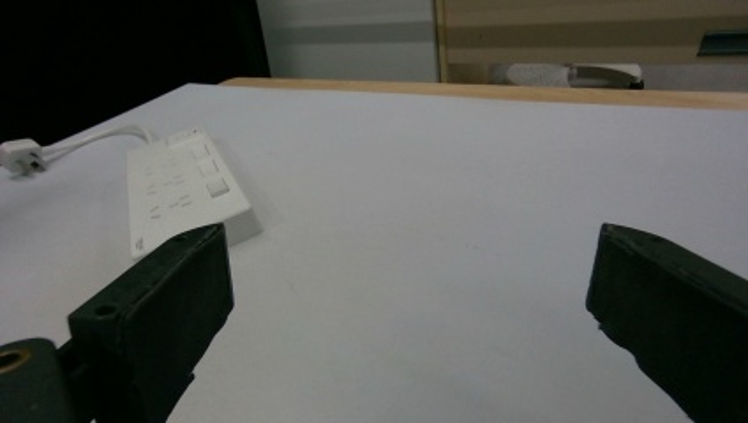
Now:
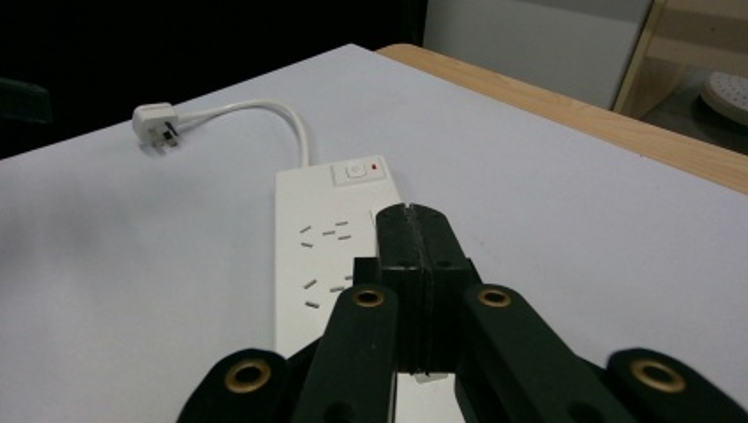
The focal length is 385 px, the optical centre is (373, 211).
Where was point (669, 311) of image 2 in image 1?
[370, 151]
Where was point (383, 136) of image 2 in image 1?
[211, 126]
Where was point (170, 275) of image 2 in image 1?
[54, 228]
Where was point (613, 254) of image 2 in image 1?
[347, 138]
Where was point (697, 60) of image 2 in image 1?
[481, 59]
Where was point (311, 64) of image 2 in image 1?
[156, 102]
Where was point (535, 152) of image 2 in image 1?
[312, 108]
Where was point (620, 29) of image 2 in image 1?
[422, 47]
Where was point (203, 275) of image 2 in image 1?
[80, 221]
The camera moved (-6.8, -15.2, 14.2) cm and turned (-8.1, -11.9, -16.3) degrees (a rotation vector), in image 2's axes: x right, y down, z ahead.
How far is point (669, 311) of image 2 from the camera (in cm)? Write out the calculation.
Match in image 1: (370, 151)
Lens distortion: small
Corrected for the turn = (370, 151) rotated by (8.1, 11.9, 16.3) degrees = (478, 105)
Shift in y = 105 − 311 = -206 px
Pixels from centre = 105 − 211 = -106 px
Depth = (focal length × move down − pixels from centre × move ahead) / shift = (385 × (-15.2) − (-106) × 14.2) / (-206) = (-5852 − (-1505.2)) / (-206) = -4346.8 / (-206) = 21.1 cm
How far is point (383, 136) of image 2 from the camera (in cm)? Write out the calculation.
Match in image 1: (211, 126)
Lens distortion: small
Corrected for the turn = (211, 126) rotated by (8.1, 11.9, 16.3) degrees = (329, 42)
Shift in y = 42 − 136 = -94 px
Pixels from centre = 42 − 211 = -169 px
Depth = (focal length × move down − pixels from centre × move ahead) / shift = (385 × (-15.2) − (-169) × 14.2) / (-94) = (-5852 − (-2399.8)) / (-94) = -3452.2 / (-94) = 36.7 cm
